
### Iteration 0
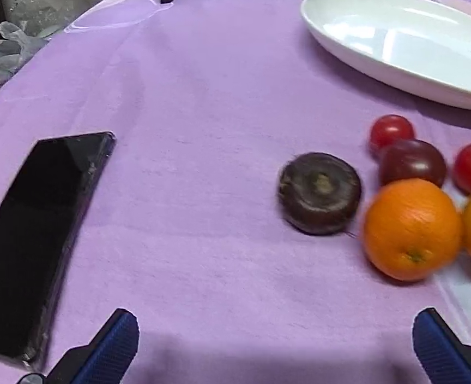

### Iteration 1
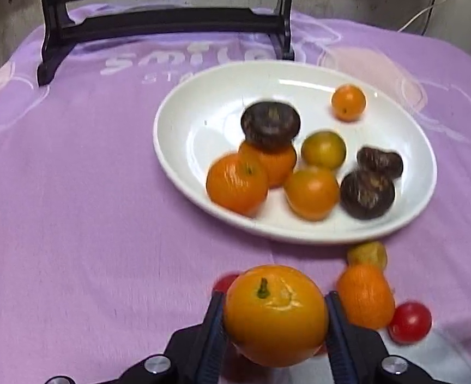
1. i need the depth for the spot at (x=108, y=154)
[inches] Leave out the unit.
11.7
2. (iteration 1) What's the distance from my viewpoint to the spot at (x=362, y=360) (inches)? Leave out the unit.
2.9
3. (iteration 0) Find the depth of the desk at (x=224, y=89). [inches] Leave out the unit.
9.8
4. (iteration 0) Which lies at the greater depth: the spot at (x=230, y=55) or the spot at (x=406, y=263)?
spot at (x=230, y=55)
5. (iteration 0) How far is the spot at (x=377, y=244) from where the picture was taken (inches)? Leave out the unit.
5.1
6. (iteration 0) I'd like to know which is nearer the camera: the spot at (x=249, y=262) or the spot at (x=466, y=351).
spot at (x=466, y=351)
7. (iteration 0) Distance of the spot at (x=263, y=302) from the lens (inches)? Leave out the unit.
5.6
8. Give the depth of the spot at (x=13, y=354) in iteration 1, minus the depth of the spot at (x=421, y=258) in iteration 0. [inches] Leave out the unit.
2.0
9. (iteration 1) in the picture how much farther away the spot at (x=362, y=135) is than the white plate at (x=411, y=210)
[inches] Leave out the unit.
4.0
